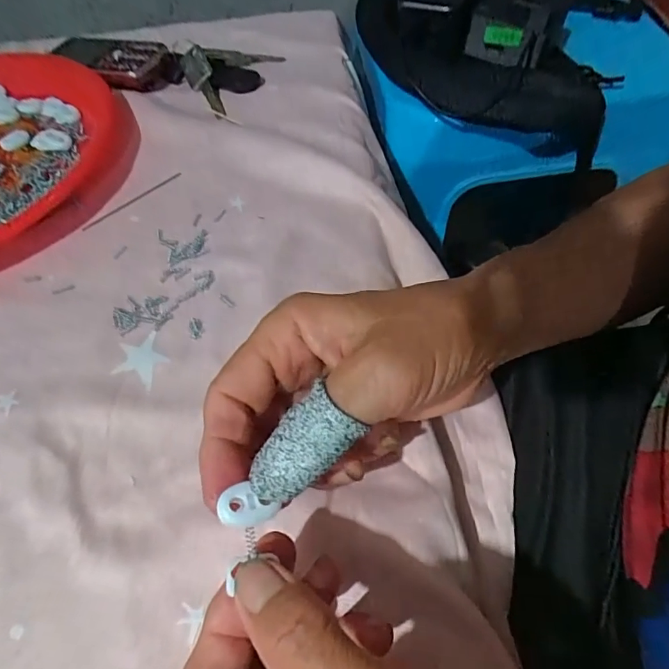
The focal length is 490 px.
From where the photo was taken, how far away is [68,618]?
0.208 m

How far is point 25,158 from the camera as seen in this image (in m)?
0.371

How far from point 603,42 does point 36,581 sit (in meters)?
0.616

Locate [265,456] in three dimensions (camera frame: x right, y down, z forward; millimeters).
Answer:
(-24, 43, 169)

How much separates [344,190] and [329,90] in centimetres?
12.4

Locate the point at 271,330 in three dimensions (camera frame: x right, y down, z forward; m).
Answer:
(-0.025, -0.002, 0.191)

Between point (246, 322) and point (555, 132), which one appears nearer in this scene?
point (246, 322)

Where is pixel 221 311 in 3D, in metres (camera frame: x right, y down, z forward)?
(-0.067, -0.014, 0.291)

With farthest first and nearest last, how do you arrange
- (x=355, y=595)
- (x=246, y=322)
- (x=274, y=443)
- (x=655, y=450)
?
(x=246, y=322) > (x=655, y=450) > (x=355, y=595) > (x=274, y=443)

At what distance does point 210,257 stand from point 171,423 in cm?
11.4

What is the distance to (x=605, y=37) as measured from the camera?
47.5 cm

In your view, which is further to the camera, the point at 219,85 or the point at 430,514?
the point at 219,85

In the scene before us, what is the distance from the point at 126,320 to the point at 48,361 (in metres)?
0.047

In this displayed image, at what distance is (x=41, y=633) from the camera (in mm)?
205

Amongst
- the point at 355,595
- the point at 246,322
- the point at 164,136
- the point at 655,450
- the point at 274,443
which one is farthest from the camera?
the point at 164,136

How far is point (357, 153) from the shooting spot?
365mm

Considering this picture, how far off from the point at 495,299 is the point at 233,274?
16.9cm

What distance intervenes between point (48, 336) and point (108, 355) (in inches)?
1.64

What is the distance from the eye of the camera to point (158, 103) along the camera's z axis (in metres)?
0.402

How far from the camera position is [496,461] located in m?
0.258

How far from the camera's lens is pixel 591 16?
0.478m

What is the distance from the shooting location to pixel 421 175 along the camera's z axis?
443 mm

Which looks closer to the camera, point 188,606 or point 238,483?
point 238,483
